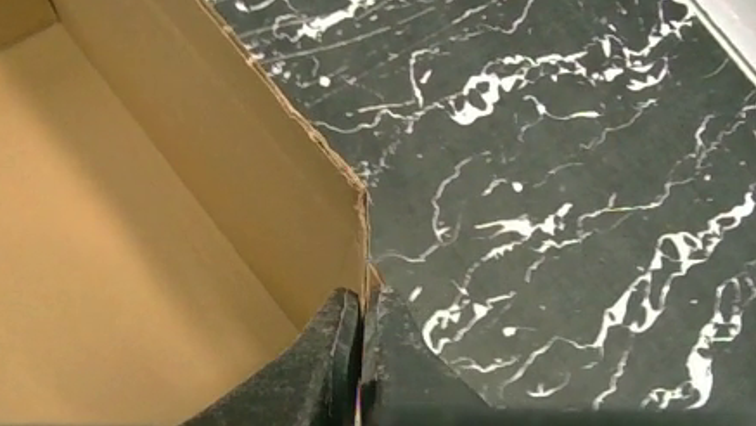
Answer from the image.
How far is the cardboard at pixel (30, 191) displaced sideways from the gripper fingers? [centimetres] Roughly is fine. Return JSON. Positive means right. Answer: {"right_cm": -19}
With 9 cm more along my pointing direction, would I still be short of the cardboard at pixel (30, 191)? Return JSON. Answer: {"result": true}
